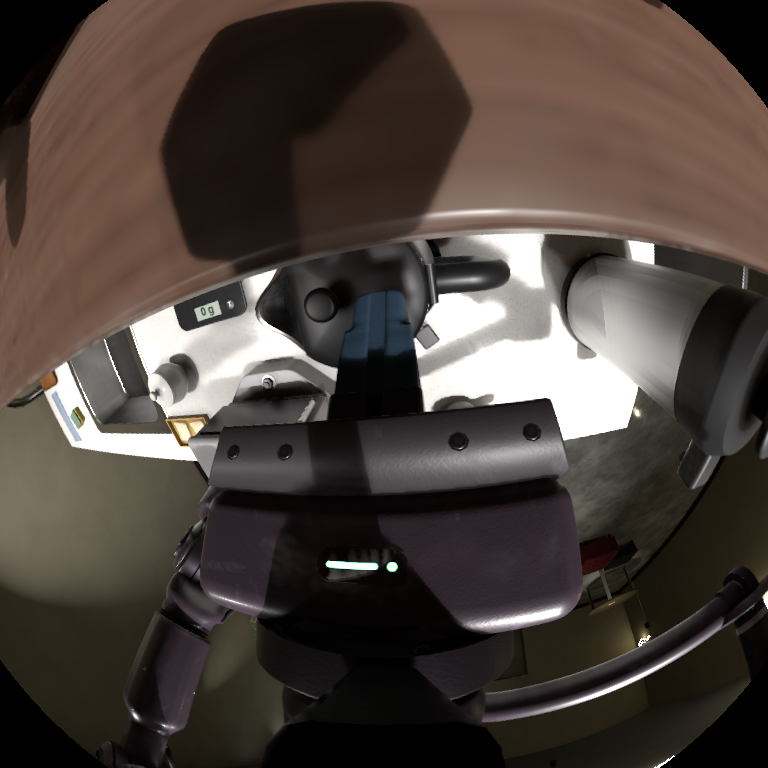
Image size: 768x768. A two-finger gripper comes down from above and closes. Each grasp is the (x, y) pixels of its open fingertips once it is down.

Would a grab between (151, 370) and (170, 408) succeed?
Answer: Yes

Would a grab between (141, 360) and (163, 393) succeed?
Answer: No

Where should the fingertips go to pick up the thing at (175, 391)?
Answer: [[152, 370], [175, 407]]

